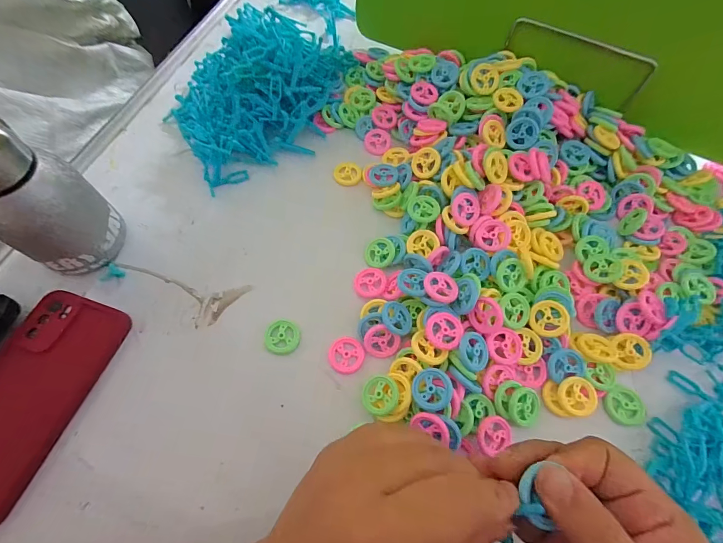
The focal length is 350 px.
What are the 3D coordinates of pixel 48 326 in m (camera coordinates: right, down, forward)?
(-0.251, 0.044, 0.284)

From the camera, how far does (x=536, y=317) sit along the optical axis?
29.8 cm

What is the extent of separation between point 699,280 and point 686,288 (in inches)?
0.80

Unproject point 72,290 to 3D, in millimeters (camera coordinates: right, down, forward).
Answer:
(-261, 17, 319)

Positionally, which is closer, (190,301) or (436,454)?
(436,454)

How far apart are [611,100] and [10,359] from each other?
618 mm

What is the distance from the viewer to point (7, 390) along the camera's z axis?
0.267 metres

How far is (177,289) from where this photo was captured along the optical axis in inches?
12.62

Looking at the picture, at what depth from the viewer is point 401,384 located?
0.899 feet

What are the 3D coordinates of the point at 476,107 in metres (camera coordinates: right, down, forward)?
(0.119, -0.170, 0.368)

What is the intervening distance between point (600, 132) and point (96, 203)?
0.474 meters

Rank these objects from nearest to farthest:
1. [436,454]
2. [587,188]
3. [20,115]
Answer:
[436,454], [587,188], [20,115]

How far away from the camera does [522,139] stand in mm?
351

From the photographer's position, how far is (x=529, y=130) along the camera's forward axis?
13.64 inches

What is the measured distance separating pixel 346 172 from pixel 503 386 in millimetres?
255

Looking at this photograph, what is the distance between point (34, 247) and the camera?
0.904 ft

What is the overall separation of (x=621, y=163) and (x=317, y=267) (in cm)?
34.2

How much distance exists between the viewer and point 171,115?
1.319 ft

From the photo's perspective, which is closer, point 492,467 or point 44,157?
point 492,467

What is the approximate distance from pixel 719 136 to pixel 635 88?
323mm

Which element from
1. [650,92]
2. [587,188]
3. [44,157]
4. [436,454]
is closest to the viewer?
[436,454]

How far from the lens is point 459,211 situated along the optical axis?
322 millimetres

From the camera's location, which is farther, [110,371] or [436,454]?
[110,371]
